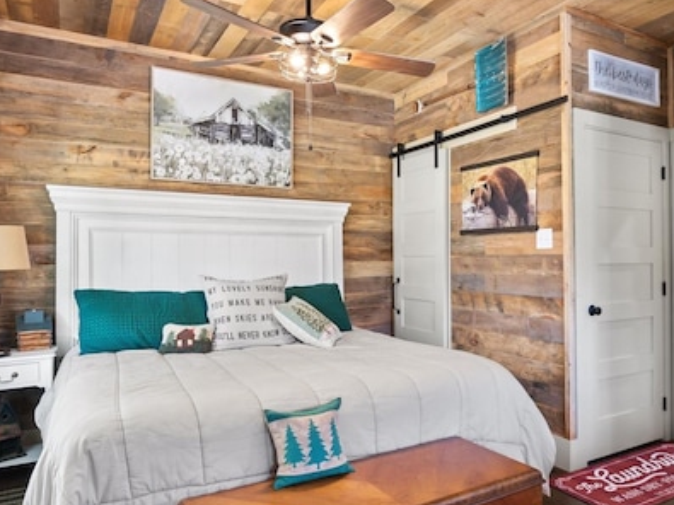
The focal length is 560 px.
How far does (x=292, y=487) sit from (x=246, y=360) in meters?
1.05

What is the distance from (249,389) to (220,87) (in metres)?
2.69

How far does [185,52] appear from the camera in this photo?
13.2ft

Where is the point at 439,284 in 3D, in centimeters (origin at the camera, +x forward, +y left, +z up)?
(416, -78, -24)

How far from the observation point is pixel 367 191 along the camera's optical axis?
4704mm

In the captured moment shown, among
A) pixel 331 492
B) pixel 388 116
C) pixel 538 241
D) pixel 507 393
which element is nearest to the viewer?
pixel 331 492

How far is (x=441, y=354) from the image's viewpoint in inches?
109

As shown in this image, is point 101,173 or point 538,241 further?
point 101,173

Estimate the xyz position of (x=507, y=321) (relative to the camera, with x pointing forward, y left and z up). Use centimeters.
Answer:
(354, -112, -45)

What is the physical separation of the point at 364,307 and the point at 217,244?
1.32 m

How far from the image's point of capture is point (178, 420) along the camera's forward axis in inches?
74.2

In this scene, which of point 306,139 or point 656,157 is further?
point 306,139

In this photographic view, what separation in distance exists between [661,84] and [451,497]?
312cm

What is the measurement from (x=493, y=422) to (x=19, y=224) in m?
3.06

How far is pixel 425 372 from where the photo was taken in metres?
2.38

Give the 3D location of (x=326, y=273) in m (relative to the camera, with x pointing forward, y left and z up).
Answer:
(4.39, 0.07, -0.17)

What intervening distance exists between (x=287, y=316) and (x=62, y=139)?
1858 mm

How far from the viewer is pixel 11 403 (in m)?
3.53

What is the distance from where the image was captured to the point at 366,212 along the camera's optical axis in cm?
469

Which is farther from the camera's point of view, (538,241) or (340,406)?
(538,241)

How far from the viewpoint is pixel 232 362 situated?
276 centimetres

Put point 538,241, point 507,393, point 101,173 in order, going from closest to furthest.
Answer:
point 507,393 → point 538,241 → point 101,173

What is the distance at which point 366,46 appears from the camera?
383 cm
